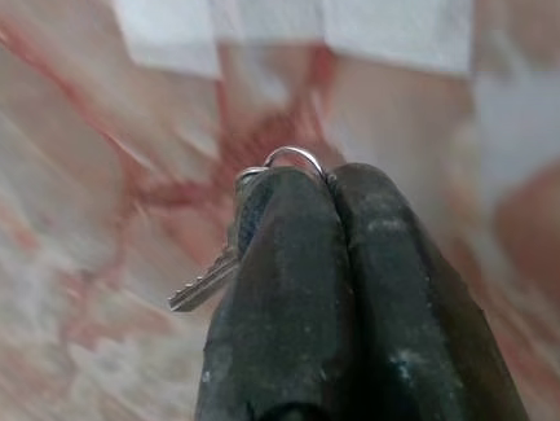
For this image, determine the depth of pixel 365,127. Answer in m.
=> approx. 0.123 m
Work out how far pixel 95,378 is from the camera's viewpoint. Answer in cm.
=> approx. 35.4 cm
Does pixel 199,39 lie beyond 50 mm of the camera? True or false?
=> true
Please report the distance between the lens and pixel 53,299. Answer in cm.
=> approx. 30.5 cm
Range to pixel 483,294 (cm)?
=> approx. 13.5 cm
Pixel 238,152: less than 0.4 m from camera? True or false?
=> true
